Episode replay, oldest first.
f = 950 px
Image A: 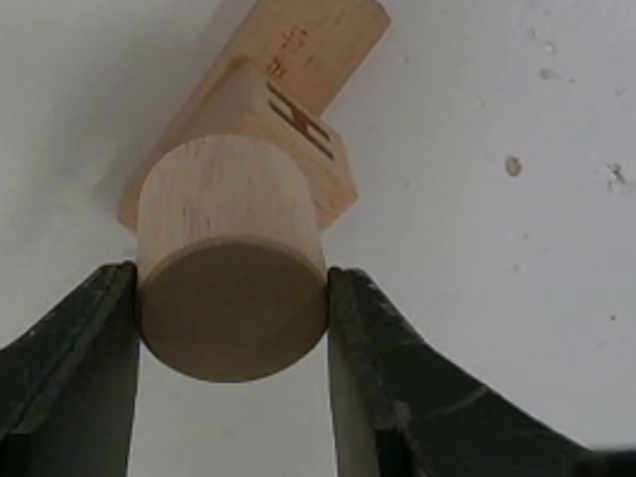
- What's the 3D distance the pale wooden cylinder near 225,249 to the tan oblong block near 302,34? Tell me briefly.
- It's about 0.082 m.
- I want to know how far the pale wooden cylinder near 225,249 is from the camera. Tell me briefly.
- 0.133 m from the camera.
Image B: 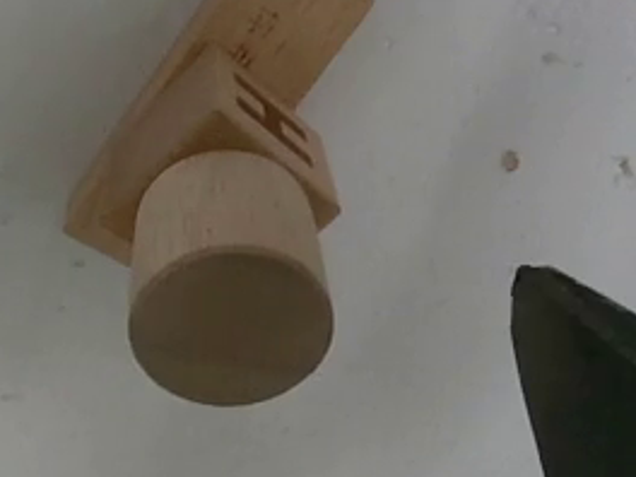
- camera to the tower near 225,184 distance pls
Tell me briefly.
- Looks like 0.144 m.
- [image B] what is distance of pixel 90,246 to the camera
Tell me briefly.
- The camera is 0.209 m from pixel 90,246.
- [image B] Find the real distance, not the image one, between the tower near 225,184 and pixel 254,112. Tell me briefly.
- My estimate is 0.025 m.
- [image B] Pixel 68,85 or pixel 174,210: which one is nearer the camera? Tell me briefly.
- That's pixel 174,210.
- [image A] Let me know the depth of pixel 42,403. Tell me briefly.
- It's about 0.090 m away.
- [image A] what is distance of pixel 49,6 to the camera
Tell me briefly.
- Looks like 0.206 m.
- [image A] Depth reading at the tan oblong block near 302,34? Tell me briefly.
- Estimated at 0.201 m.
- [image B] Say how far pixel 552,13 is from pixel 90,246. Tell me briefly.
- I get 0.111 m.
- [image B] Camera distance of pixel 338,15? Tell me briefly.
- Maybe 0.173 m.
